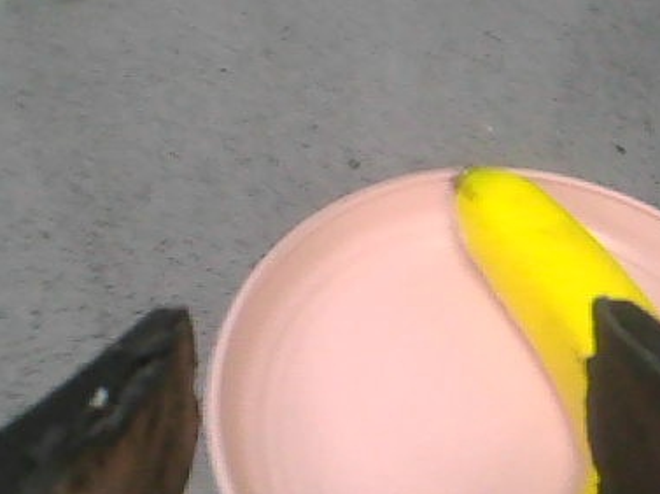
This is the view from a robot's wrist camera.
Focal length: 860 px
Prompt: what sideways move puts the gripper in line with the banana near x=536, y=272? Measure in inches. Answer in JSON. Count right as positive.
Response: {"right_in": 2.1}

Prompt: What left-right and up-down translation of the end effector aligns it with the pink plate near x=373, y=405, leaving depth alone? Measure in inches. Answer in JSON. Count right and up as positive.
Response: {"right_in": -0.1, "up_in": -4.5}

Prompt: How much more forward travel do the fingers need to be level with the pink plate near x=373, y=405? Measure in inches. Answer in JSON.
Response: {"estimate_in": 6.2}

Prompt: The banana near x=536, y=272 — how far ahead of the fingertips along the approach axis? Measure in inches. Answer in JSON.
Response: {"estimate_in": 6.8}

